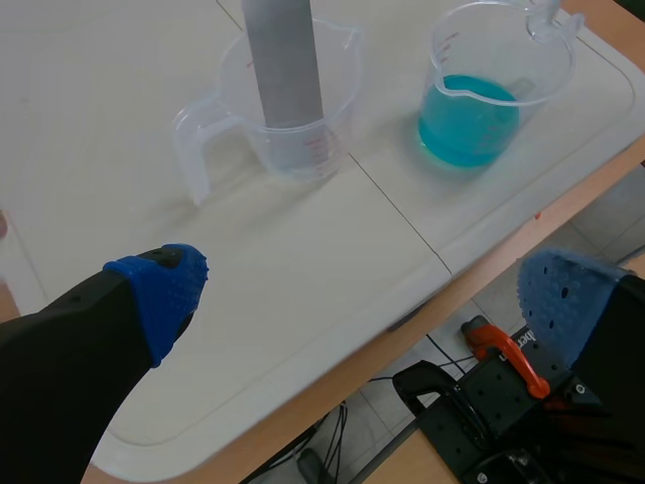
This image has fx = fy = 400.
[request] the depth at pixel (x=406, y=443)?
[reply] ~44.5 centimetres.
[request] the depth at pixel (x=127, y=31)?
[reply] ~38.1 centimetres.
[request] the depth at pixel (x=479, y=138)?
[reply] ~28.8 centimetres.
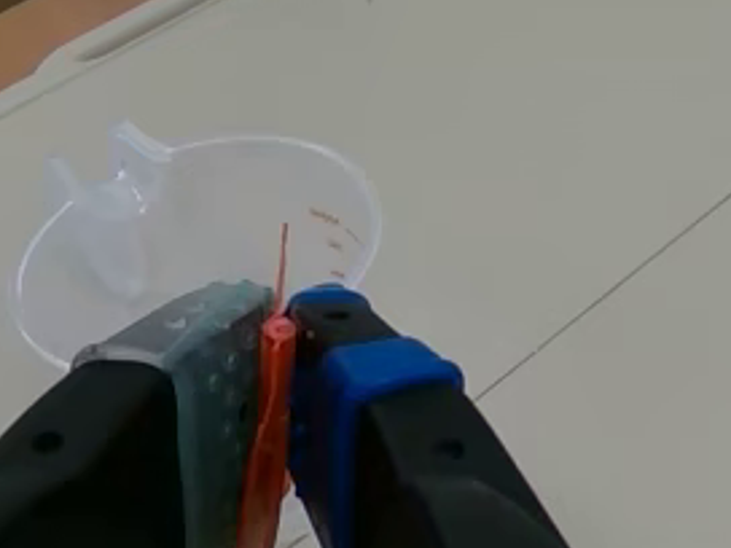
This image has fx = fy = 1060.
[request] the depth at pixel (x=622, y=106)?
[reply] ~42.4 centimetres.
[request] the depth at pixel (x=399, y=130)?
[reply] ~42.9 centimetres.
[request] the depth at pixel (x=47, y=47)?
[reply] ~91.4 centimetres.
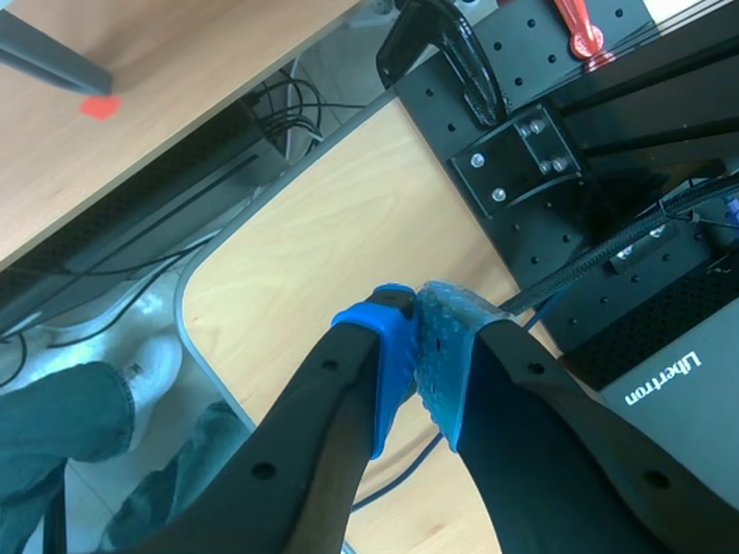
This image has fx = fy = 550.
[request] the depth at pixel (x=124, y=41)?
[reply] ~41.0 centimetres.
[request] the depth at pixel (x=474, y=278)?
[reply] ~43.8 centimetres.
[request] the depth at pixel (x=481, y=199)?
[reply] ~41.7 centimetres.
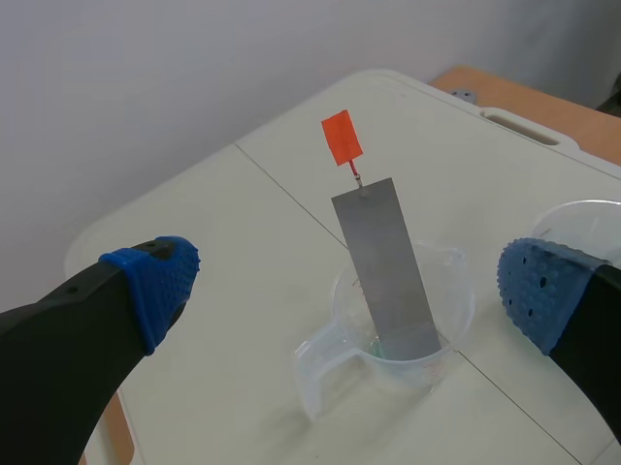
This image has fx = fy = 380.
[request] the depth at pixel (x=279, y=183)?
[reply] ~49.0 centimetres.
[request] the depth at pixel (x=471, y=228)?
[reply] ~38.6 centimetres.
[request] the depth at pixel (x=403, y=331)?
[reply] ~29.7 centimetres.
